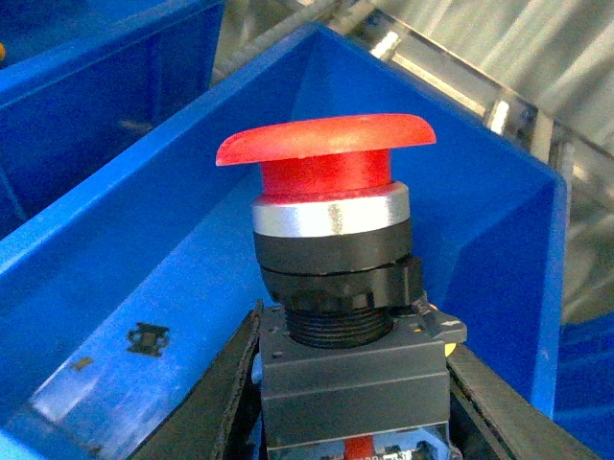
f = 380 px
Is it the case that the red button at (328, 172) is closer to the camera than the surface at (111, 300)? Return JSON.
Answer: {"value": true}
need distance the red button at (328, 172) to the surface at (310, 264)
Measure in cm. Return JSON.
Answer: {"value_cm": 1.6}
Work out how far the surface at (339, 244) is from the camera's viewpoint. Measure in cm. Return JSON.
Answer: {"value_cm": 6.7}
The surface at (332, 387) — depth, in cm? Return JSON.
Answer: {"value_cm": 6.7}
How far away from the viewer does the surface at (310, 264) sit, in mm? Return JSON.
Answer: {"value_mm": 68}
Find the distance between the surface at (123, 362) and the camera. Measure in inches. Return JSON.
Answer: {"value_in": 13.2}
